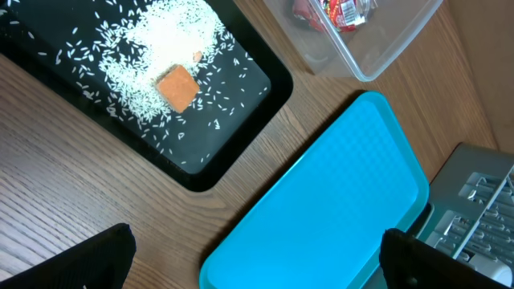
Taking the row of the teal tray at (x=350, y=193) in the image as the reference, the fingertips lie below it.
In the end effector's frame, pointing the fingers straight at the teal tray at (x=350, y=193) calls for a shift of 16 centimeters to the right and 20 centimeters down.
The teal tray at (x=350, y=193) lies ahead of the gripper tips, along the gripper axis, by 30 centimeters.
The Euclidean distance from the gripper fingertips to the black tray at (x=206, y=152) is 25 centimeters.
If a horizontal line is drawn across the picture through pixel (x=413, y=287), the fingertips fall above it.
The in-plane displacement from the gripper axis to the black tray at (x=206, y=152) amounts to 7 centimeters to the left and 8 centimeters down.
